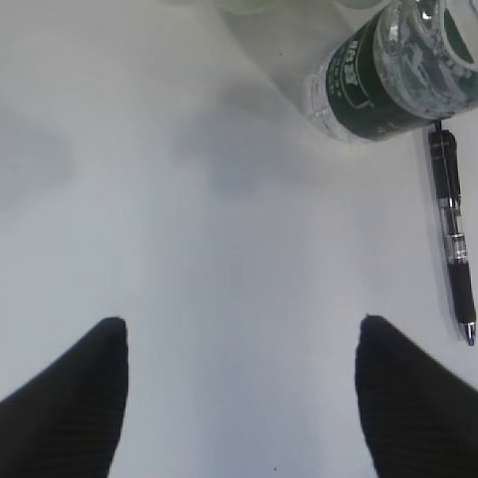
Query: Current distance from fingertips to the black pen at pixel (443, 143)?
Result: 9.4 inches
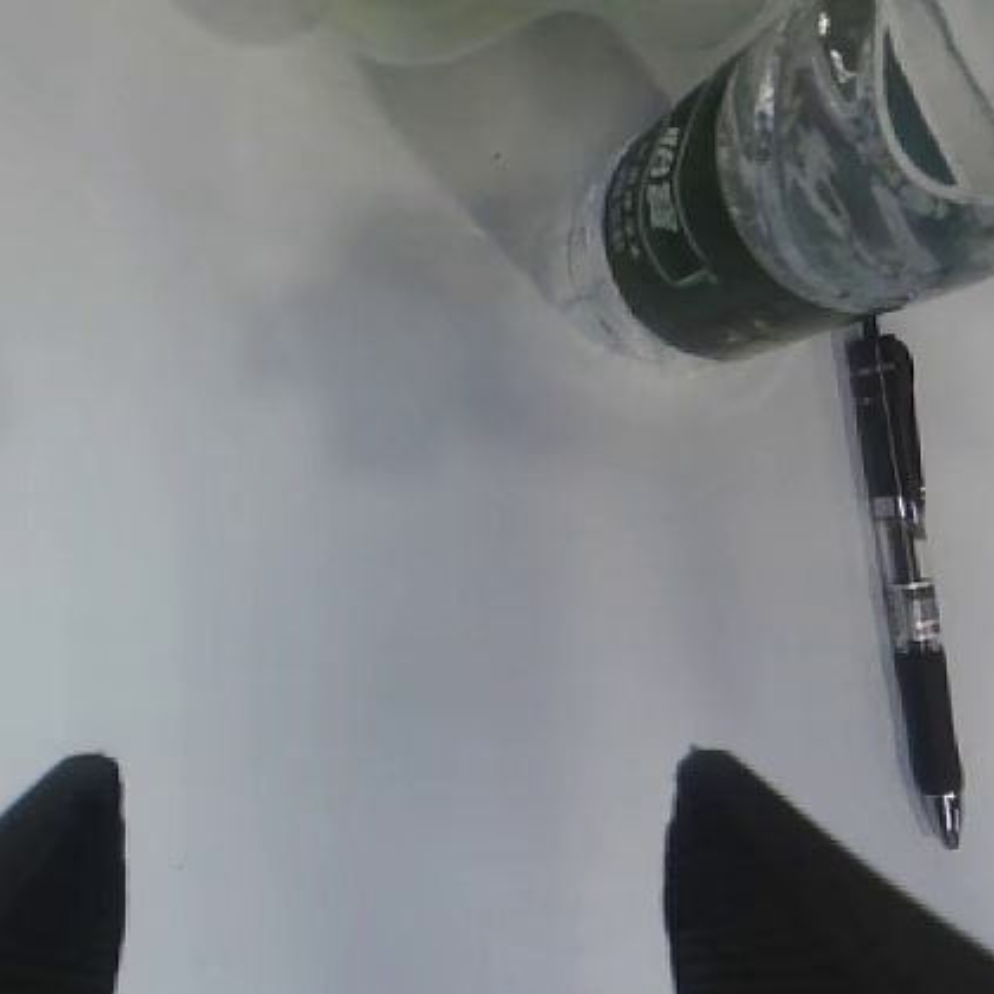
Query: Current distance from fingertips to the bottle at pixel (883, 152)?
Result: 5.3 inches
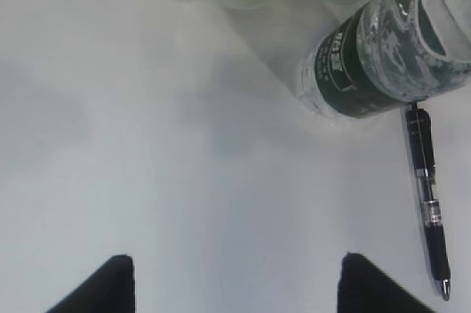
Query: Current distance from fingertips to the black pen at pixel (418, 118)?
Result: 9.5 inches
